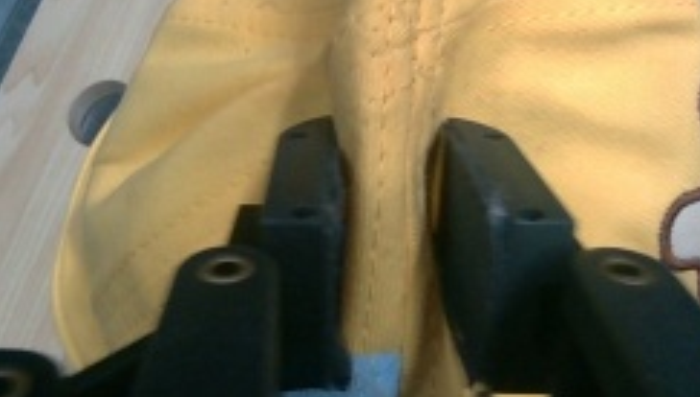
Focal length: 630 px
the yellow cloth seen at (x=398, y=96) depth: 92 mm
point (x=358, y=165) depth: 92 mm
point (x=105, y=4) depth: 448 mm
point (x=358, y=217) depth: 91 mm
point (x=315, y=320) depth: 82 mm
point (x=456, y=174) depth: 94 mm
